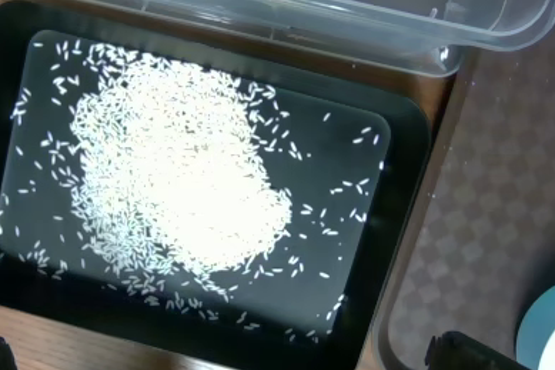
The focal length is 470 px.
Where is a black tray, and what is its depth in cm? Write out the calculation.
Pixel: (314, 365)
Opposite edges: (140, 341), (214, 49)
Apparent size = √((214 - 140)² + (341 - 49)²) = 301 px
Actual size ≈ 19.9 cm
Distance = focal length × actual size / apparent size = 470 × 19.9 / 301 = 31.1 cm
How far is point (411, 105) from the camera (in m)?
0.288
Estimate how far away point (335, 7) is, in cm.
20.4
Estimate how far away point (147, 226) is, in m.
0.320
